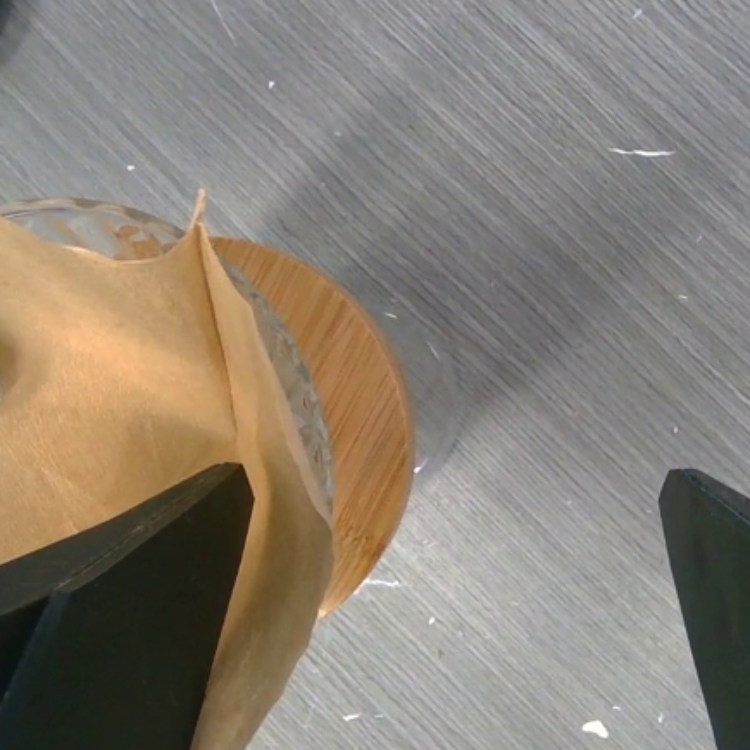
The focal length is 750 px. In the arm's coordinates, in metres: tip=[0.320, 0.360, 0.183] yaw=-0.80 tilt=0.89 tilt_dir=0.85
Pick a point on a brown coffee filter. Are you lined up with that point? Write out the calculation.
Brown coffee filter: pixel (142, 400)
Going straight down, the gripper lands at: (497, 442)
Offset right in the picture ≈ -0.056 m
Offset up in the picture ≈ 0.017 m
Picture right, in the arm's axes = (cos(yaw), sin(yaw)) = (cos(-0.80), sin(-0.80)) = (0.697, -0.717)
Picture up, in the arm's axes = (-sin(yaw), cos(yaw)) = (0.717, 0.697)
Move = offset right × picture right + offset up × picture up = -0.056 × (0.697, -0.717) + 0.017 × (0.717, 0.697) = (-0.027, 0.052) m
Goal = tip + move = (0.320, 0.360) + (-0.027, 0.052) = (0.293, 0.412) m
Distance to move = √((-0.027)² + 0.052²) = 0.059 m
Lined up (within 0.02 m)? 0.059 ≥ 0.02, so no
